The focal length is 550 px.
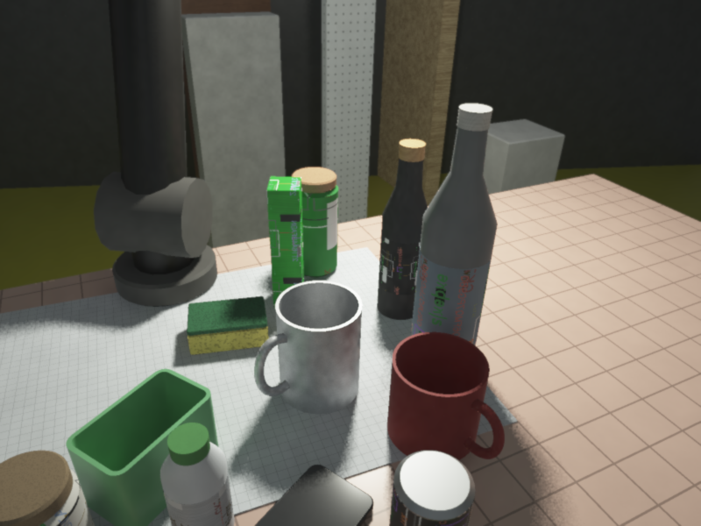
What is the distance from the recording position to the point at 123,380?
2.011ft

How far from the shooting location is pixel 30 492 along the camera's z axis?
0.374 metres

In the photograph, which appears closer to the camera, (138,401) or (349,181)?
(138,401)

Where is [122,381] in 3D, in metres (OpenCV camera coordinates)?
(-0.256, 0.133, 0.612)

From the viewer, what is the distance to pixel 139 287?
2.354 feet

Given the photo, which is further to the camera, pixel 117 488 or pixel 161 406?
pixel 161 406

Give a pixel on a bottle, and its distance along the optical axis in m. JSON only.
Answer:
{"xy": [196, 479], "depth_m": 0.407}

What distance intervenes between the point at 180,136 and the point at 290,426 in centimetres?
38.8

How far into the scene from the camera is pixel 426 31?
8.288 ft

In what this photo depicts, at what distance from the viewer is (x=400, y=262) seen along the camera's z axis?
2.223ft

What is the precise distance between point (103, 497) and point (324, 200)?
1.435 feet

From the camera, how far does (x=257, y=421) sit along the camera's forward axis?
56.7cm

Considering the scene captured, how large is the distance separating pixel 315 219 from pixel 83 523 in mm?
455

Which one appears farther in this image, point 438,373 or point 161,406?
point 438,373

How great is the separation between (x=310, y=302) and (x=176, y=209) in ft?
0.716

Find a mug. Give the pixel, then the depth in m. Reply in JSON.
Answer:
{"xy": [439, 413], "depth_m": 0.491}

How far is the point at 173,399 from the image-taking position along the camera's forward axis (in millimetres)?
536

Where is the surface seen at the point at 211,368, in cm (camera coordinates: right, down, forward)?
(-16.1, 12.3, 63.4)

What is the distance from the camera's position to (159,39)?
2.105ft

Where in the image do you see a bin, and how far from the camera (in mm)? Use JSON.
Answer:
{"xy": [129, 438], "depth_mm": 507}
